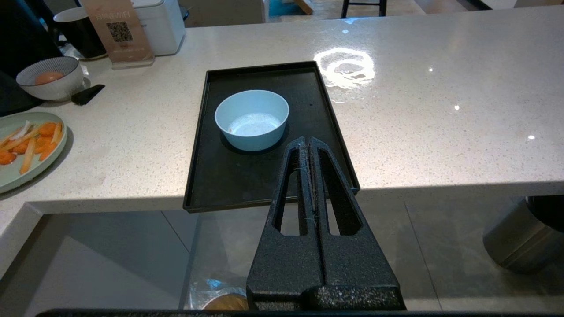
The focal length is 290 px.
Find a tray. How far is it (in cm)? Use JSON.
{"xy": [211, 184], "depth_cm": 42.7}
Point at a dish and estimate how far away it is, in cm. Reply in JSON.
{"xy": [251, 119], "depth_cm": 52.0}
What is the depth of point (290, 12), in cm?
290.9
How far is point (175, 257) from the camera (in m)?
1.003
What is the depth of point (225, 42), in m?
0.763
